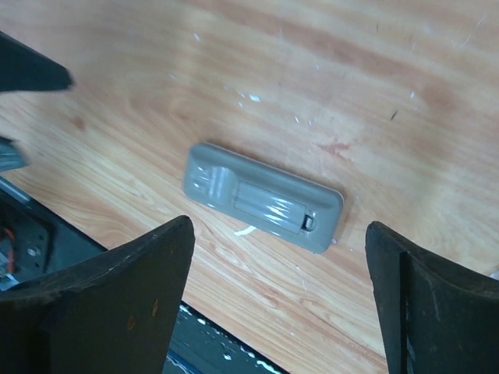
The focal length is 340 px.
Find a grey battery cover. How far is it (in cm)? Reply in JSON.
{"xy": [279, 202], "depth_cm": 24.5}
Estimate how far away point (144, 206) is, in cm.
32.4
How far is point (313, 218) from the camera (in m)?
0.24
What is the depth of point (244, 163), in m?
0.26
